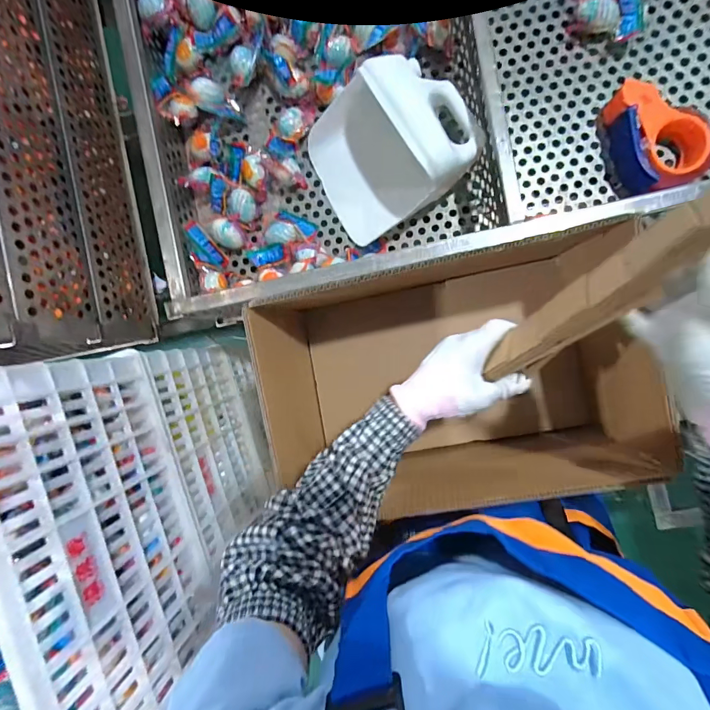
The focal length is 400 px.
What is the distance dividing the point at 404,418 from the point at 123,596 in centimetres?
39.0

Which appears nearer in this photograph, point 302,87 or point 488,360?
point 488,360

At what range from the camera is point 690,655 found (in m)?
0.213

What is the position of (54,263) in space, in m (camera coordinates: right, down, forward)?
(-0.418, -0.127, 0.555)

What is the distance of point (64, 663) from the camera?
0.377 metres

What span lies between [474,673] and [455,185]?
0.625m

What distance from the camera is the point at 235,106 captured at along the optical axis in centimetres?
68.5

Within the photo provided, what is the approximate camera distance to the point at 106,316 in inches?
24.98

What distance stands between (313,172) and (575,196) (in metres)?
0.422

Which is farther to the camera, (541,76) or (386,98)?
(541,76)

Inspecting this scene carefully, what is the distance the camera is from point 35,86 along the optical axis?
1.871 ft

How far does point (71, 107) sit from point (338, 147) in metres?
0.424

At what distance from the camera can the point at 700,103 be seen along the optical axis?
0.579m

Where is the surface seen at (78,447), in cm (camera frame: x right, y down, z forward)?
(-32.2, 10.8, 46.6)

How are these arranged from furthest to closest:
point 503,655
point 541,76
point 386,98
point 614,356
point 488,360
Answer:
point 541,76, point 386,98, point 614,356, point 488,360, point 503,655

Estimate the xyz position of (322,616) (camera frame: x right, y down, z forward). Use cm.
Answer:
(-2.8, 22.3, 34.0)

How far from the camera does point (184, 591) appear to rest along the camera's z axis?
0.560m

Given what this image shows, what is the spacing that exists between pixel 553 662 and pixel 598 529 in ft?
0.983

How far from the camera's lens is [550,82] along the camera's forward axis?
0.611 meters

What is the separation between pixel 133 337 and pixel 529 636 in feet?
2.296

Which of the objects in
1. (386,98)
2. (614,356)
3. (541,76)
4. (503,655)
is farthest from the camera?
(541,76)

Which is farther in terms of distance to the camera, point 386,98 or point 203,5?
point 203,5

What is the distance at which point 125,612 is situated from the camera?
0.450 metres
